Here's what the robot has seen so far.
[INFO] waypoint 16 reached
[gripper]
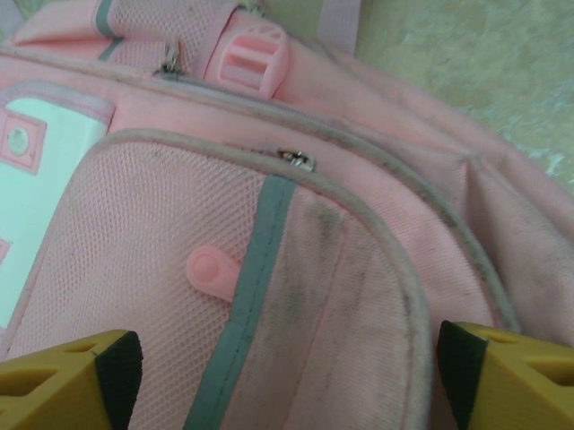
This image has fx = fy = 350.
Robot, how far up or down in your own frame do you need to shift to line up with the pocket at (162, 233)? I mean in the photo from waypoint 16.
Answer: Up: 2.1 cm
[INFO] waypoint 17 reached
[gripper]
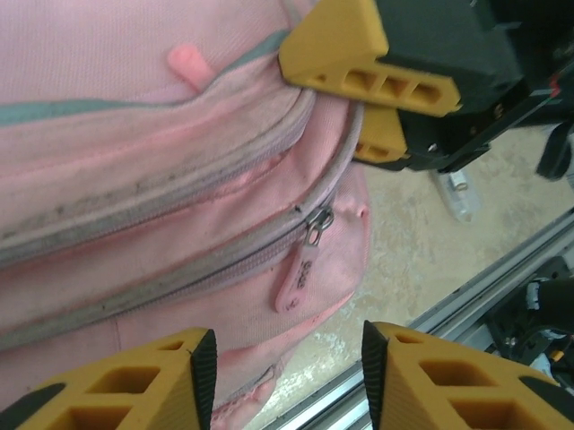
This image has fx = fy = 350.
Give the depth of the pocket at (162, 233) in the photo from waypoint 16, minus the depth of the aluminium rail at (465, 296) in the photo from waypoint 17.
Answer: -27.8 cm
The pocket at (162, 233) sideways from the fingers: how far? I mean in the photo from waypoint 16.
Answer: Left: 3.9 cm
